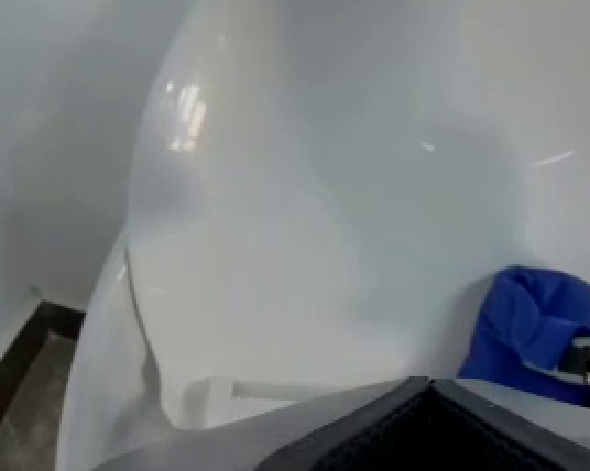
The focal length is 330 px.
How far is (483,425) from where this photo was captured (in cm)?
6.8

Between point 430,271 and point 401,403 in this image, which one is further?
point 430,271

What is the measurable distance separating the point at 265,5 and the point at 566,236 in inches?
11.67

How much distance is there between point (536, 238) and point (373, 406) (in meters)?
0.24

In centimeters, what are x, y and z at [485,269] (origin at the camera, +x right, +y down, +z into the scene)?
(16.3, 3.2, 25.7)

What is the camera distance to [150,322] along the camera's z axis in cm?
22.1

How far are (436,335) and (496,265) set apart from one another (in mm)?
83

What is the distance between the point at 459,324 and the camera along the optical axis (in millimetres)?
266

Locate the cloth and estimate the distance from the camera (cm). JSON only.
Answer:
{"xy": [529, 324], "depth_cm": 21.0}

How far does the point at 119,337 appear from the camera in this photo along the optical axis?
0.21 m

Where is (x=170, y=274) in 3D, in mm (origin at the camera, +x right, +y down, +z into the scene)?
(-80, 24, 222)

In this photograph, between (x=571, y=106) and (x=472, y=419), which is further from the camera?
(x=571, y=106)

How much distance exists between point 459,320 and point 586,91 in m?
0.23

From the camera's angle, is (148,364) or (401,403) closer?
(401,403)

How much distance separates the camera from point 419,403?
3.55 inches

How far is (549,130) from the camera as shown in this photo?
0.687 feet

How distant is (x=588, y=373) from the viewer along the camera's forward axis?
6.18 inches

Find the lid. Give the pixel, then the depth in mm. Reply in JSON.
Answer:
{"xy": [373, 166], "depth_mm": 238}

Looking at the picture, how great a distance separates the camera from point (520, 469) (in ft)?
0.18
